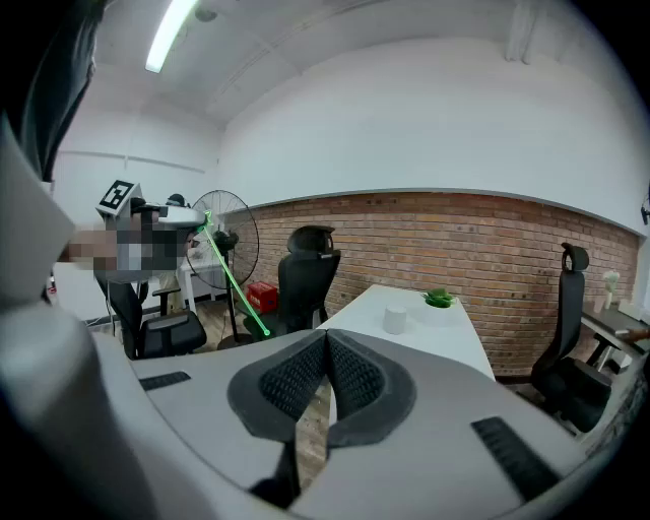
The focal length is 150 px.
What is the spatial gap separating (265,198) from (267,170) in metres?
0.33

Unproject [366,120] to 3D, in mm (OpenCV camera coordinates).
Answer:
(312, -1058, 945)

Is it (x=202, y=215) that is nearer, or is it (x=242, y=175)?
(x=202, y=215)

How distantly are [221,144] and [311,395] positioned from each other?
3.59m

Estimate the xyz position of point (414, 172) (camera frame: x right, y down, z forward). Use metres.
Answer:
(0.573, -0.543, 0.838)

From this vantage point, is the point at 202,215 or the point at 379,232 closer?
the point at 202,215

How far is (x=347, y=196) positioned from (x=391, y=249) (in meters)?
0.56

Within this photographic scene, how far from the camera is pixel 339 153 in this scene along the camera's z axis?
1.08m

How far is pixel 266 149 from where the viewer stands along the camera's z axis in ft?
4.96

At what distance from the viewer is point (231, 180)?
193.3 centimetres

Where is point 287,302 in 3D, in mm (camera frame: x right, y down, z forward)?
(-208, 252, 807)

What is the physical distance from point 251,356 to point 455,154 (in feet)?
4.16

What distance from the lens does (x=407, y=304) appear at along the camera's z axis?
783 mm

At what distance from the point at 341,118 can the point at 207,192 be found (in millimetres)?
2489

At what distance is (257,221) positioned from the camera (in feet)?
6.04

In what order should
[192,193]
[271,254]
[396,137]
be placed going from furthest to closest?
[192,193] > [271,254] > [396,137]

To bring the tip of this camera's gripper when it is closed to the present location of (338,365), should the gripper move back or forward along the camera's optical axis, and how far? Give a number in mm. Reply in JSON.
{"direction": "back", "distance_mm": 20}

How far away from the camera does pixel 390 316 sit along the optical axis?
0.52 m

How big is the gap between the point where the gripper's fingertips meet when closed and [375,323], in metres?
0.58

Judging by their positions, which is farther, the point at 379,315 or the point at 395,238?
the point at 395,238

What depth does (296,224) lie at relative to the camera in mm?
1518

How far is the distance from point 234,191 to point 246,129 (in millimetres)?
990

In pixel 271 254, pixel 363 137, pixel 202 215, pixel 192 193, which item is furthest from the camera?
pixel 192 193

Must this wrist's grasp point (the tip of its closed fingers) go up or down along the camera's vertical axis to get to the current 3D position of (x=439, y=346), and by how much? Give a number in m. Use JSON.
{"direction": "down", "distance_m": 0.260}

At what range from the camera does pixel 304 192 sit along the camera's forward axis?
1276 mm

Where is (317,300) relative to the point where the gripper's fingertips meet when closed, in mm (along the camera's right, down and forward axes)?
(-51, 242, 898)

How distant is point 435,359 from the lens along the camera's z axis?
62mm
